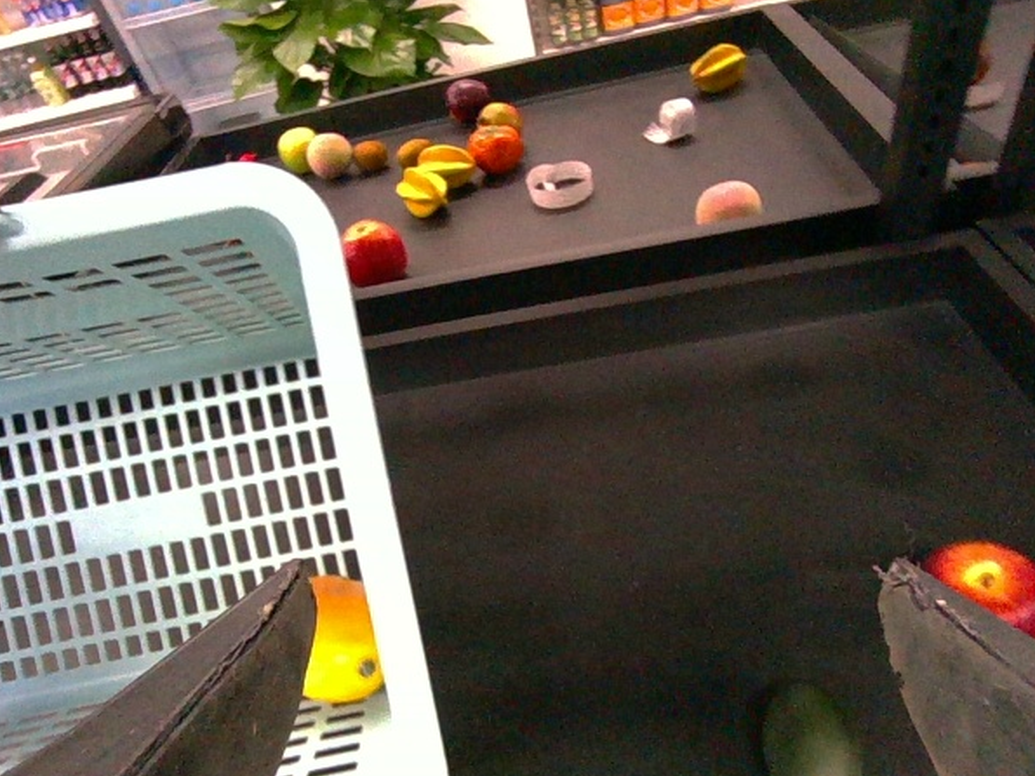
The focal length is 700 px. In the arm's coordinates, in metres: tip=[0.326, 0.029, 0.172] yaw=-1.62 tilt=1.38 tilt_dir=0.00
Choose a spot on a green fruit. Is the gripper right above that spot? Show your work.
Green fruit: at (814, 754)
Spot straight below the gripper: below the image
Error right in the image ≈ 0.093 m
Error up in the image ≈ 0.124 m
Image right, in the arm's axes = (cos(yaw), sin(yaw)) = (cos(-1.62), sin(-1.62)) = (-0.049, -0.999)
Image up, in the arm's axes = (-sin(yaw), cos(yaw)) = (0.999, -0.049)
Move = error right × image right + error up × image up = 0.093 × (-0.049, -0.999) + 0.124 × (0.999, -0.049) = (0.119, -0.099) m
New position = tip + move = (0.326, 0.029) + (0.119, -0.099) = (0.445, -0.070) m
Distance to move = √(0.119² + (-0.099)²) = 0.155 m
Lined up (within 0.02 m)? 0.155 ≥ 0.02, so no
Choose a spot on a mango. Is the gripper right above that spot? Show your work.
Mango: at (340, 642)
Spot straight below the gripper: below the image
Error right in the image ≈ -0.158 m
Error up in the image ≈ 0.135 m
Image right, in the arm's axes = (cos(yaw), sin(yaw)) = (cos(-1.62), sin(-1.62)) = (-0.049, -0.999)
Image up, in the arm's axes = (-sin(yaw), cos(yaw)) = (0.999, -0.049)
Move = error right × image right + error up × image up = -0.158 × (-0.049, -0.999) + 0.135 × (0.999, -0.049) = (0.143, 0.151) m
New position = tip + move = (0.326, 0.029) + (0.143, 0.151) = (0.469, 0.180) m
Distance to move = √(0.143² + 0.151²) = 0.208 m
Lined up (within 0.02 m)? 0.208 ≥ 0.02, so no
